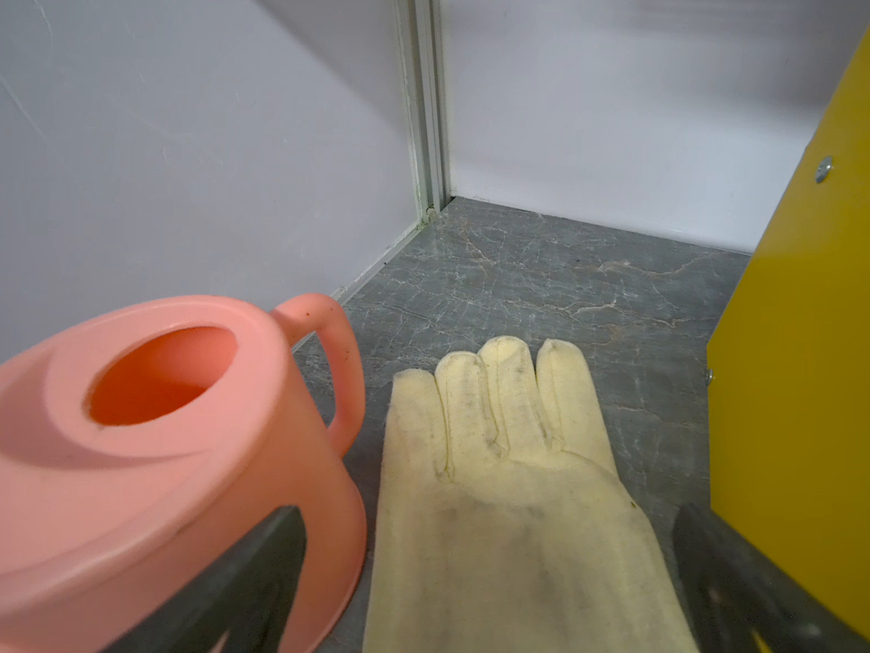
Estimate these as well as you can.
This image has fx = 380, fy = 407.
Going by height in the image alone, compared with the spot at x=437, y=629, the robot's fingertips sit higher.
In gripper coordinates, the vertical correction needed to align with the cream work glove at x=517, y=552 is 8.7 cm down.
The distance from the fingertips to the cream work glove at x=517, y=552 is 10.2 cm.
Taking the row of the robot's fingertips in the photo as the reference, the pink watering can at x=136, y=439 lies above it.
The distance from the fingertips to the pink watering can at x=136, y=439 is 9.4 cm.
